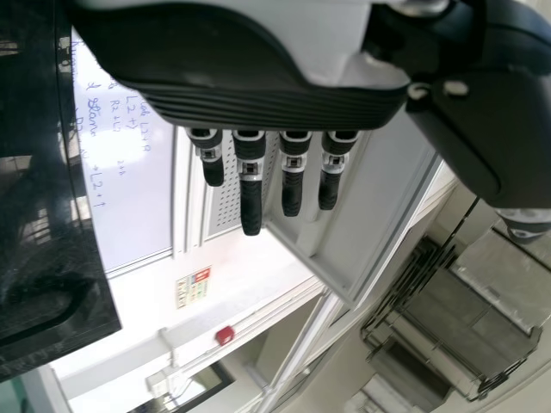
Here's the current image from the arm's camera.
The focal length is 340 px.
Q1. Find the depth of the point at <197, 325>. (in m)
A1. Approximately 1.375 metres

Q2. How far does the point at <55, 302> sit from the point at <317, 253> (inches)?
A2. Approximately 32.1 inches

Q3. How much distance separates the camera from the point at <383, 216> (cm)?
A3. Approximately 80.3 centimetres

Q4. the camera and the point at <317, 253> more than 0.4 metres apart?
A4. Yes

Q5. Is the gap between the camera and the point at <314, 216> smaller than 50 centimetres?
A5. No

